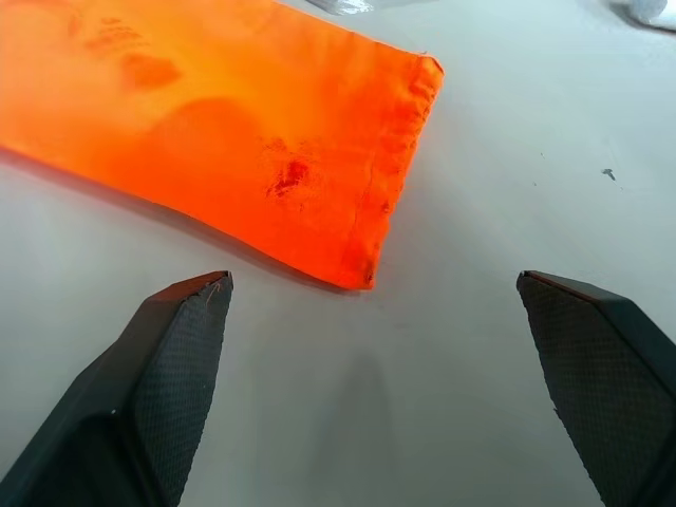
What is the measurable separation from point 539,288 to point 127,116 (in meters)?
0.150

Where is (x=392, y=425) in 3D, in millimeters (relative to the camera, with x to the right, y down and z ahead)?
(16, 49, 119)

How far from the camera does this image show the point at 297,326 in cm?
13.2

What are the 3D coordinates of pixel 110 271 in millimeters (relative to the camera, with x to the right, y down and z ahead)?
(-73, 6, 132)

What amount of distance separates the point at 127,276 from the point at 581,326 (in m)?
0.126

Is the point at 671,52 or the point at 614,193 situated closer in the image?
the point at 614,193

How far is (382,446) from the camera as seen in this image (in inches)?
4.56

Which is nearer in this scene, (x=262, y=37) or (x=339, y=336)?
(x=339, y=336)

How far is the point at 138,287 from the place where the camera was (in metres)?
0.131

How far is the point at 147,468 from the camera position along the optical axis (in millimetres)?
60

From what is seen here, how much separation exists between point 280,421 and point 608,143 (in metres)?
0.229

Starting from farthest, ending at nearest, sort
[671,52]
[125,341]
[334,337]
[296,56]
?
[671,52] > [296,56] > [334,337] > [125,341]

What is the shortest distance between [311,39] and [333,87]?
1.43 inches

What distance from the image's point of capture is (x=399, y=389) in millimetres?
126

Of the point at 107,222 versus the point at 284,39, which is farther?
the point at 284,39

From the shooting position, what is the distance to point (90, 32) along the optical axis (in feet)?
0.562

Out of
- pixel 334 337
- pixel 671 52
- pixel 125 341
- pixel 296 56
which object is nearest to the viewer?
pixel 125 341

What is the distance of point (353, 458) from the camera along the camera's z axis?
0.369 feet

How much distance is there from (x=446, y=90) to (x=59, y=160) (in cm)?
19.1

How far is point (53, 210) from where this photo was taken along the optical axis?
141 mm

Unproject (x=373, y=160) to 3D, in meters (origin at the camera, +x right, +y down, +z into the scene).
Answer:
(0.015, -0.038, 0.169)

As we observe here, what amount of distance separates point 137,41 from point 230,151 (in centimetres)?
7.2

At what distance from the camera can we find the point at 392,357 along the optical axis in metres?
0.132
